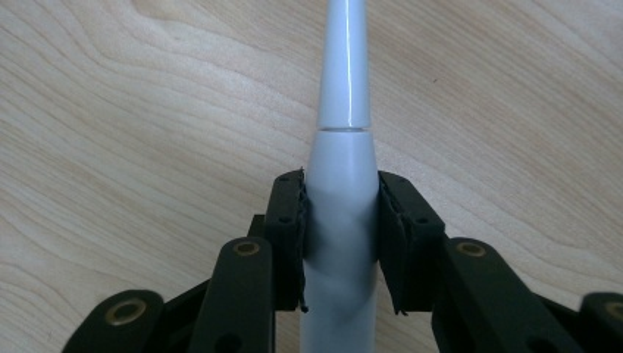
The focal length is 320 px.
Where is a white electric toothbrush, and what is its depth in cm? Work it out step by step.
Pixel: (343, 177)
Edges: (306, 175), (377, 177)
Apparent size = sqrt((377 - 306)^2 + (177 - 175)^2) = 71 px
Actual size ≈ 2.0 cm
Distance = focal length * actual size / apparent size = 320 * 2.0 / 71 = 9.0 cm
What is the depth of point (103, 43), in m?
0.143
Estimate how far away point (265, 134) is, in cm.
14.2
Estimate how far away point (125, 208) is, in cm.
14.1
